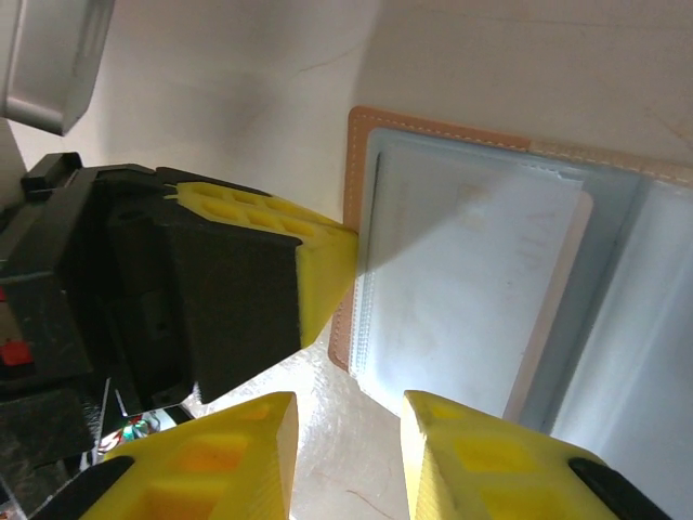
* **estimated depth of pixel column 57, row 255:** 8 cm
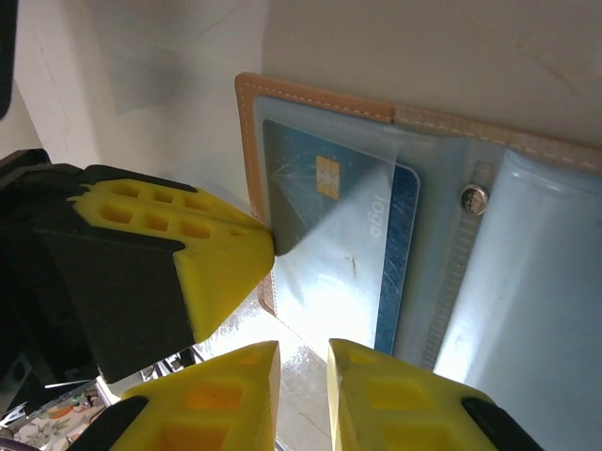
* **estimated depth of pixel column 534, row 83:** 6 cm
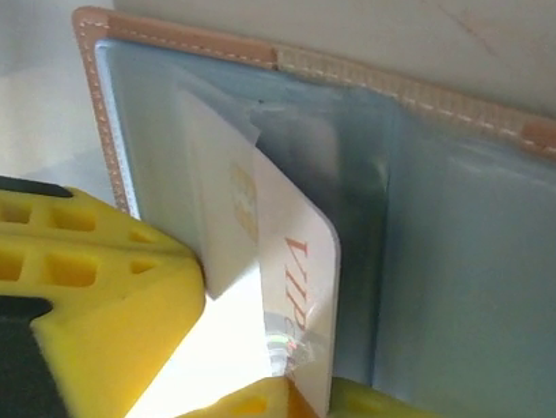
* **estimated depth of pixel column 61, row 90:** 15 cm
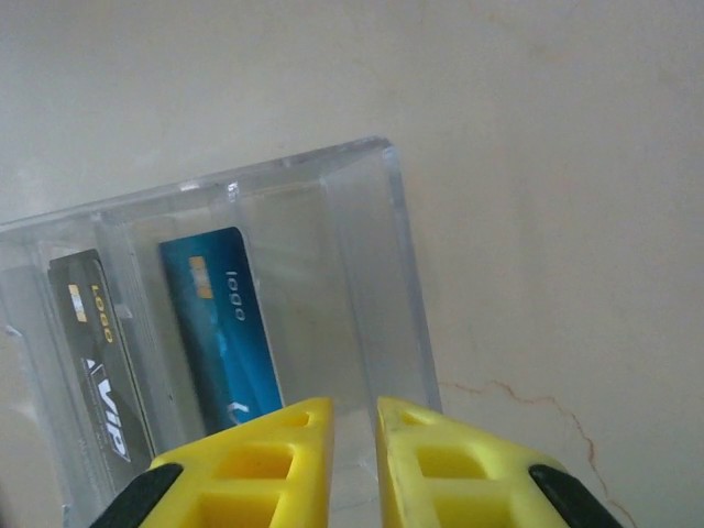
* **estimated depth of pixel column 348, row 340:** 15 cm
